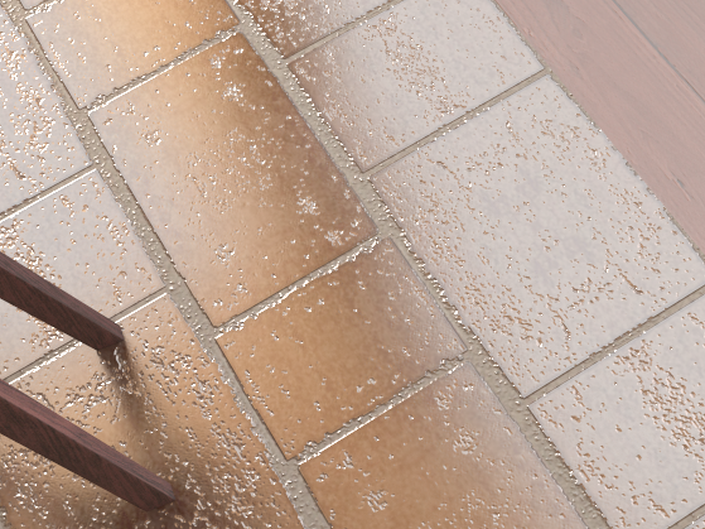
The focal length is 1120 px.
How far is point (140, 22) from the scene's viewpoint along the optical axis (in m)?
2.26

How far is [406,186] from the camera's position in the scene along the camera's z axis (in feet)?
6.72

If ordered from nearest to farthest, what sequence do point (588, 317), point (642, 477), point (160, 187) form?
point (642, 477), point (588, 317), point (160, 187)

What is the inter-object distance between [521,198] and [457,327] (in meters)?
0.27

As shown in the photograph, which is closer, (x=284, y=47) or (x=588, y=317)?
(x=588, y=317)

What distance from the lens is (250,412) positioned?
74.8 inches

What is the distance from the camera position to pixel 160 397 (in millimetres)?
1926

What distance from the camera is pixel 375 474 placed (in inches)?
72.2

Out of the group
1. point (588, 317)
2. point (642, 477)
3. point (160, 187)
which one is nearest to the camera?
point (642, 477)

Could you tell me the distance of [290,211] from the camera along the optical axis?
205 cm

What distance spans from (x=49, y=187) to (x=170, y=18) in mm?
424

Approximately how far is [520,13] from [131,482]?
115cm

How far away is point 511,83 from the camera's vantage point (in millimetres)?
2114

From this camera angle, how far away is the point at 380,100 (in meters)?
2.13

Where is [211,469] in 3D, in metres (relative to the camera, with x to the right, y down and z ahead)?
(-0.23, 0.34, 1.86)

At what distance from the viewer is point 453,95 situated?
6.94ft

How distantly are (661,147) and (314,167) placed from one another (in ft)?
2.09

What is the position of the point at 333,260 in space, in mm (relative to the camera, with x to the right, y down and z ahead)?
(-33, -7, 2000)

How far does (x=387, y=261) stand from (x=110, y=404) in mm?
539

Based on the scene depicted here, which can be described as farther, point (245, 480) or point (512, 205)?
point (512, 205)

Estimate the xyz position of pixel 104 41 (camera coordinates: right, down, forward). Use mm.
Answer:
(-492, -442, 2247)

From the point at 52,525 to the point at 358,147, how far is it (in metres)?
0.86

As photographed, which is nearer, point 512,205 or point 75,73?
point 512,205
